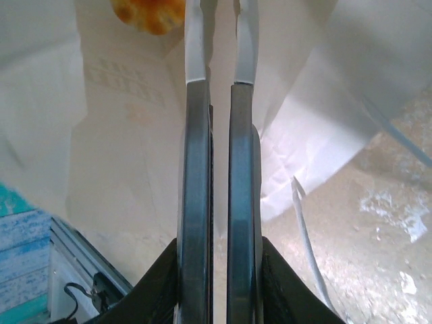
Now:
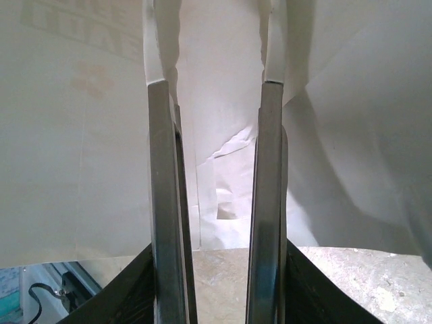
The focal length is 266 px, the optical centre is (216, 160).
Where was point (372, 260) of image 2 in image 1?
[394, 248]
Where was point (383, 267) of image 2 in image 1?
[404, 253]
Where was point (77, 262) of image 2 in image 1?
[107, 262]
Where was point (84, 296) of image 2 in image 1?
[115, 295]
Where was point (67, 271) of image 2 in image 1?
[97, 271]
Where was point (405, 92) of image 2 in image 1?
[418, 100]
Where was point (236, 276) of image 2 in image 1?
hidden
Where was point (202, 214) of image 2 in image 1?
hidden
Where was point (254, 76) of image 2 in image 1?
[284, 88]
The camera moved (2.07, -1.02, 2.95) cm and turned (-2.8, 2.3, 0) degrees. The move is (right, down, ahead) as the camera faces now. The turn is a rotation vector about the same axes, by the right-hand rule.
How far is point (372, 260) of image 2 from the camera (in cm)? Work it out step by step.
Same point in image 1: (394, 248)
Lens distortion: small
Corrected for the turn = (394, 248) rotated by (2.8, -2.3, 0) degrees = (377, 232)
Shift in y = 232 - 260 = -28 px
Pixels from centre = 232 - 160 = 72 px
Depth = (focal length * move down - pixels from centre * move ahead) / shift = (266 * (-1.02) - 72 * 2.95) / (-28) = (-271.32 - 212.4) / (-28) = -483.72 / (-28) = 17.3 cm
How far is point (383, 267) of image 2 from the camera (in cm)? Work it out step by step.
Same point in image 1: (404, 253)
Lens distortion: small
Corrected for the turn = (404, 253) rotated by (2.8, -2.3, 0) degrees = (386, 236)
Shift in y = 236 - 267 = -31 px
Pixels from centre = 236 - 160 = 76 px
Depth = (focal length * move down - pixels from centre * move ahead) / shift = (266 * (-1.02) - 76 * 2.95) / (-31) = (-271.32 - 224.2) / (-31) = -495.52 / (-31) = 16.0 cm
